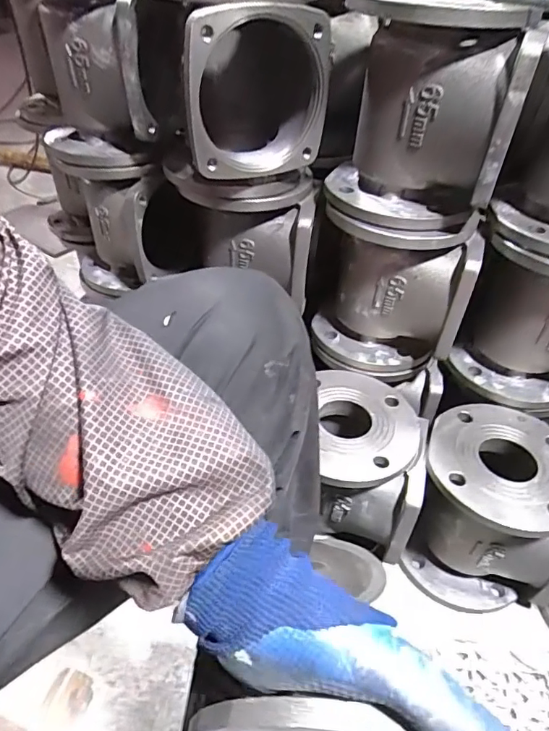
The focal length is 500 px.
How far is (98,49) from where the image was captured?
55.0 centimetres

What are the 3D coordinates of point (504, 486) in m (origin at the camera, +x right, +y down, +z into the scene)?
(0.251, 0.132, 0.541)

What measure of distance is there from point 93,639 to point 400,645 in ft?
1.670

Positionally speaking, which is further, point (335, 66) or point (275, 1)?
point (335, 66)

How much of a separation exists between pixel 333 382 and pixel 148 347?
41.6 cm

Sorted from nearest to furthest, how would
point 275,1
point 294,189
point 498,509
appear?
1. point 275,1
2. point 498,509
3. point 294,189

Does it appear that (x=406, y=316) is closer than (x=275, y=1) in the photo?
No

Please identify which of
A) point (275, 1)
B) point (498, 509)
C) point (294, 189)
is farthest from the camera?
point (294, 189)

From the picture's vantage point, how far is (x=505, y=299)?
63.8 cm

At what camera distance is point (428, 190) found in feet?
1.775

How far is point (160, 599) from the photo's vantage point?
0.214 m

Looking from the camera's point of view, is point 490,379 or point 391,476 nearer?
point 391,476

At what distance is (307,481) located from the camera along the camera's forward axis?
0.474 m

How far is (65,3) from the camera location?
21.19 inches

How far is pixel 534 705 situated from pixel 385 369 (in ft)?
1.268

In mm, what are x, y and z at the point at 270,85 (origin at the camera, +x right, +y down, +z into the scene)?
(-6, -353, 640)

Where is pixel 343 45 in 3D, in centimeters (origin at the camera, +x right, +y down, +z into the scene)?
(8.5, -39.5, 62.9)

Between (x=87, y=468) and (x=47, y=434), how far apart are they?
3.0cm

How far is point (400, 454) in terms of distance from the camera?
569mm

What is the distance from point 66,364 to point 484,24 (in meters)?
0.410

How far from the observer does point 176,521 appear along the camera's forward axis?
0.755 ft

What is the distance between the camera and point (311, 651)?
0.685ft

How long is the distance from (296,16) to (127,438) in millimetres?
436
